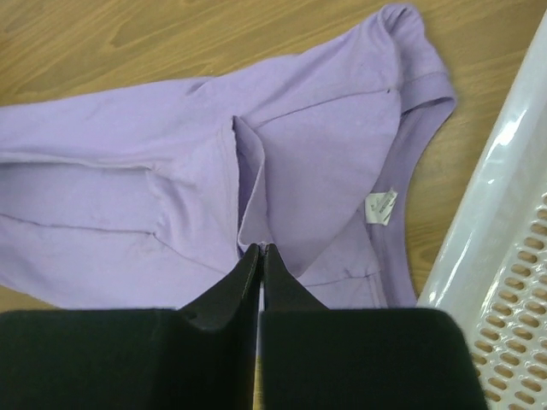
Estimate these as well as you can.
Q1. If I poke the white size tag at (379, 204) on its left side, will it slide toward the centre of the photo?
A1. no

Q2. If the hand sits mid-frame, which side of it, left or right, has more room to spare because of the lavender cloth at (138, 190)?
A2. right

